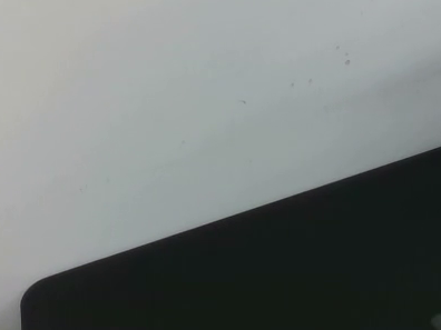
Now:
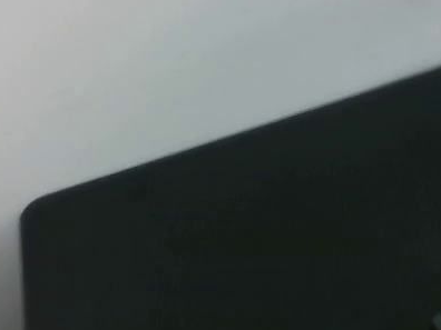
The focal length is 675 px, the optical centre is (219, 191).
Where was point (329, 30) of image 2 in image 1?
[325, 117]
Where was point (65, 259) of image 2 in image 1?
out of view
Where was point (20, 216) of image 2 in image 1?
[22, 298]
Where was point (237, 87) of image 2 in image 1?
[237, 171]
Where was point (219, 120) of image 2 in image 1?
[219, 202]
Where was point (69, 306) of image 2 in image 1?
out of view
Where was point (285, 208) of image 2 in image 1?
[284, 294]
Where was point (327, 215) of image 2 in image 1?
[326, 302]
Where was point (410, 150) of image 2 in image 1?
[406, 235]
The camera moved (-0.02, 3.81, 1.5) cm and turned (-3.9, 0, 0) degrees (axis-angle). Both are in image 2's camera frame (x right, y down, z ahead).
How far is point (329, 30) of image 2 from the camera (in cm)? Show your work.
In image 1: (325, 117)
Lens distortion: small
With the camera's turn undone = (325, 117) rotated by (3.9, 0, 0) degrees = (326, 70)
Disparity in y = 70 - 30 = 40 px
Pixels from centre = 70 - 191 = -121 px
Depth = (focal length * move down - pixels from centre * move ahead) / disparity = (675 * 3.81 - (-121) * 1.5) / 40 = (2571.75 - (-181.5)) / 40 = 2753.25 / 40 = 68.8 cm
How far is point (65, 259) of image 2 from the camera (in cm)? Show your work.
In image 1: out of view, so can't triangulate
Depth ≈ 63.0 cm
